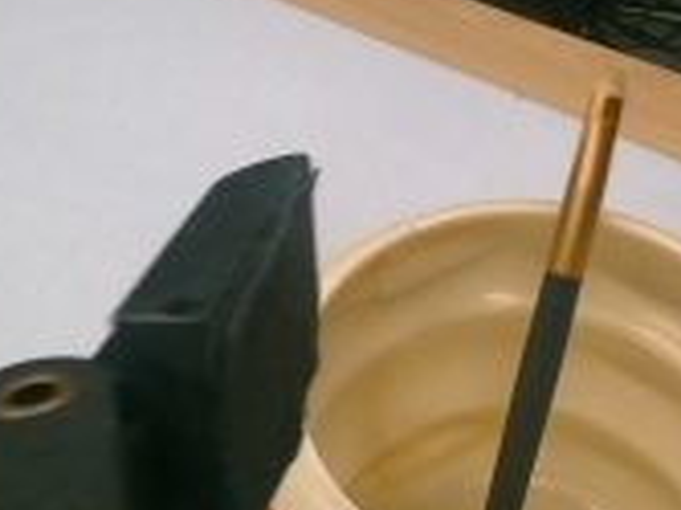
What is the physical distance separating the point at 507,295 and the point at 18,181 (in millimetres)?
219

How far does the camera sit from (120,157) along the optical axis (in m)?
0.353

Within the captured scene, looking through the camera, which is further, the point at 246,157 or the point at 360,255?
the point at 246,157

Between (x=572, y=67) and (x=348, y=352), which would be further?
(x=572, y=67)

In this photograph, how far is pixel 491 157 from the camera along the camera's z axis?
347 mm

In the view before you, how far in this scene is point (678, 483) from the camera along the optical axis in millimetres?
195

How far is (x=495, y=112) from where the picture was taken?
0.372 meters

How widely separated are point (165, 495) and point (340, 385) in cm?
10.5

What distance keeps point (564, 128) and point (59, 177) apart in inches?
7.82

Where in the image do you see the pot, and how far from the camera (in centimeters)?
[634,487], 20.9 centimeters

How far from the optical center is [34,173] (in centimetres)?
34.8

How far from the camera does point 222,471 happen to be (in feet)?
0.235

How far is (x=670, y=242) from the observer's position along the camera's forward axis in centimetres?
16.5

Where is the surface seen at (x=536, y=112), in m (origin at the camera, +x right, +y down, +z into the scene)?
(0.085, -0.061, 0.371)

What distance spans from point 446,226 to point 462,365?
0.122 ft

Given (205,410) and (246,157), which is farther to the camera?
(246,157)

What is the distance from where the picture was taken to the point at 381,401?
0.190 m

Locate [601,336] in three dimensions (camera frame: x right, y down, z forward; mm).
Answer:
(58, 18, 194)
